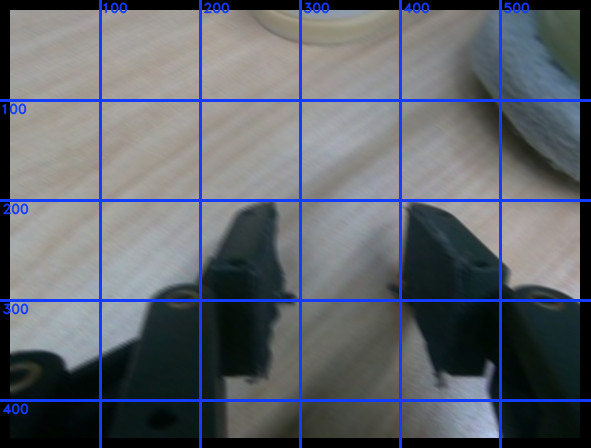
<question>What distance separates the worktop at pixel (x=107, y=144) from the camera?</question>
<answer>About 5.2 inches.</answer>
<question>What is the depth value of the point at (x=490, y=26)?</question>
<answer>About 5.0 inches.</answer>
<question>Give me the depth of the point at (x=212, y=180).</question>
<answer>About 4.9 inches.</answer>
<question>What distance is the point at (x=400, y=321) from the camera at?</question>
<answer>About 4.1 inches.</answer>
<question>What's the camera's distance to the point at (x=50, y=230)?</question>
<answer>About 4.6 inches.</answer>
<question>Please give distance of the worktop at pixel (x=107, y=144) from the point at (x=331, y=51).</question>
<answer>About 3.5 inches.</answer>
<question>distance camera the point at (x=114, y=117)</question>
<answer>About 5.4 inches.</answer>
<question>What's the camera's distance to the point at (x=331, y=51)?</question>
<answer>About 5.9 inches.</answer>
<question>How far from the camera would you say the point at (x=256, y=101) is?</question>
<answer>About 5.5 inches.</answer>
